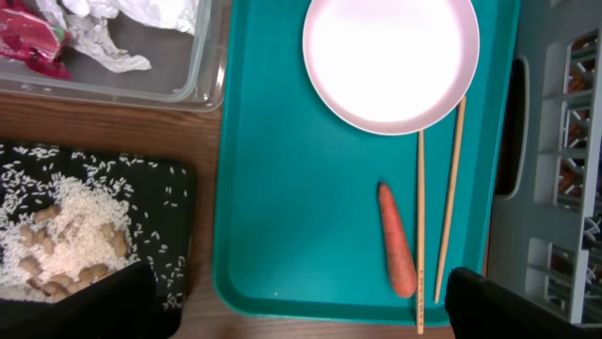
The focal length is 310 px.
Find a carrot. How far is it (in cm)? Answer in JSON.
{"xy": [400, 263], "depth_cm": 32.7}
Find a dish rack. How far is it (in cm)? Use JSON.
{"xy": [546, 236], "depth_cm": 29.0}
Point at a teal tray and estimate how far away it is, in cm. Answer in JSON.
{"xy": [299, 267], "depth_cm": 34.6}
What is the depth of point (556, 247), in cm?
28.8
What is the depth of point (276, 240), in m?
0.341
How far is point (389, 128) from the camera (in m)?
0.325
